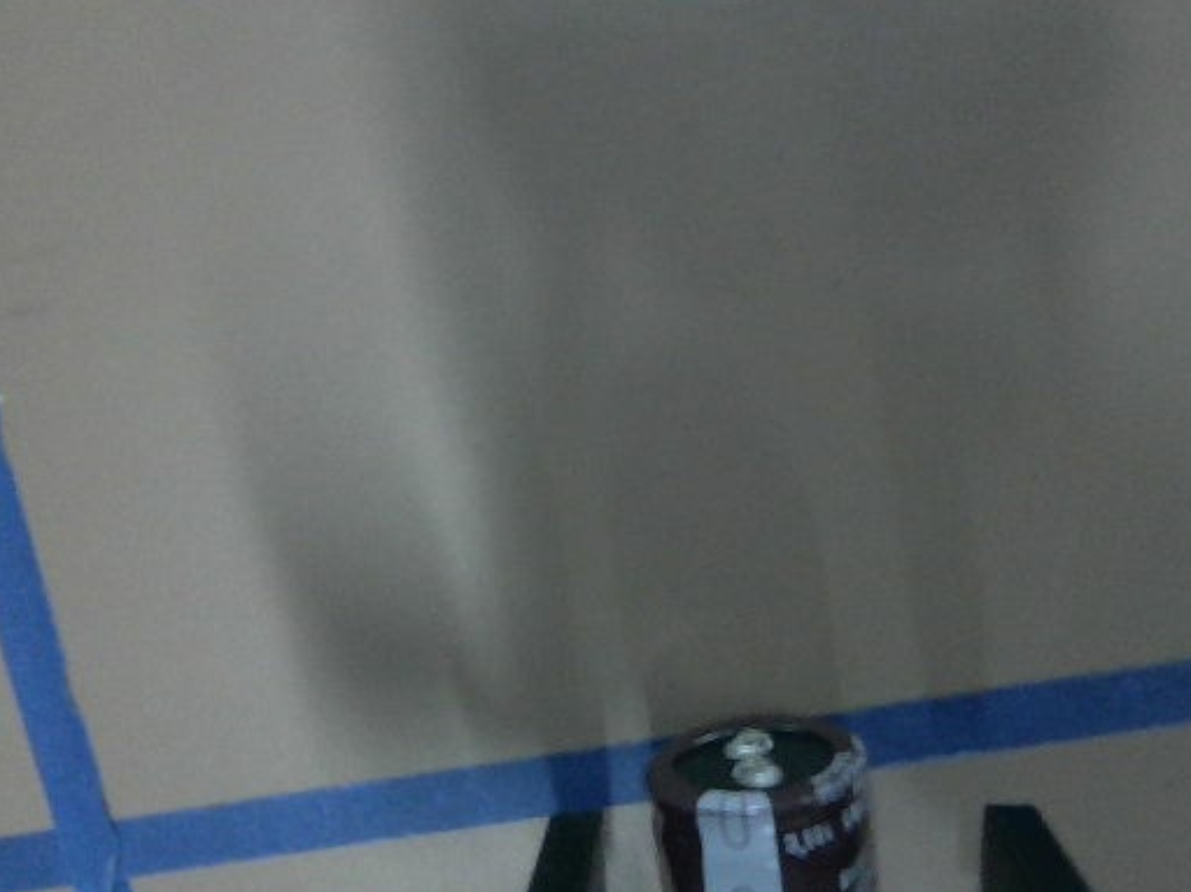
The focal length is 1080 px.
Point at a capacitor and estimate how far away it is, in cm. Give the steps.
Location: (758, 800)
Opposite edges: (665, 889), (871, 870)
Span in the image = sqrt((871 - 665)^2 + (889 - 870)^2) = 207 px
Actual span: about 2.9 cm
Depth = focal length * actual span / span in the image = 1080 * 2.9 / 207 = 15.1 cm
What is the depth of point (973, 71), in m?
0.153
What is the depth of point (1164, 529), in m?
0.162
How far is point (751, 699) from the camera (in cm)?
16.9
